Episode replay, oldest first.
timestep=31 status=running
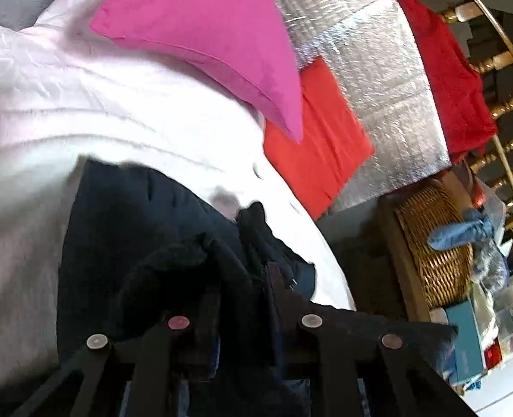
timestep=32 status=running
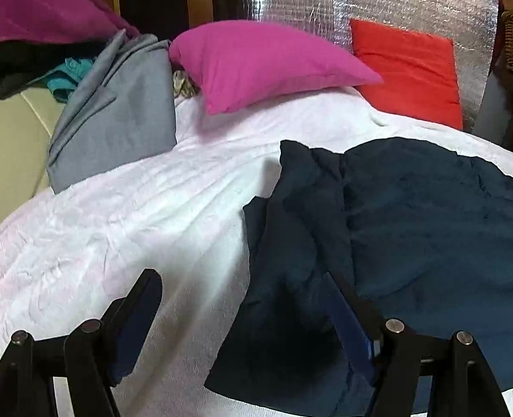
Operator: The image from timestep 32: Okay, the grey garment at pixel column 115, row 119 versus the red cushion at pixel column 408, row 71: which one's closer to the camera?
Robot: the grey garment
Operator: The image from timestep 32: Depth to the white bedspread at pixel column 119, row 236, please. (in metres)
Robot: 0.294 m
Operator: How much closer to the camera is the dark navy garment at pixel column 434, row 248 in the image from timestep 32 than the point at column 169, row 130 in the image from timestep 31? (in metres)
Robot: 0.139 m
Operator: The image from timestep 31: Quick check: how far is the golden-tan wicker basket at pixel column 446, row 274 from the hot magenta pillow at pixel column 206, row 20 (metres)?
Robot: 0.981 m
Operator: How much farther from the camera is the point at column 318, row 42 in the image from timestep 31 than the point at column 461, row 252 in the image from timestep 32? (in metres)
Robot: 0.527 m
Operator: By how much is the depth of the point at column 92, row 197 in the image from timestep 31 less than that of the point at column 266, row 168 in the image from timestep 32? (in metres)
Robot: 0.237 m
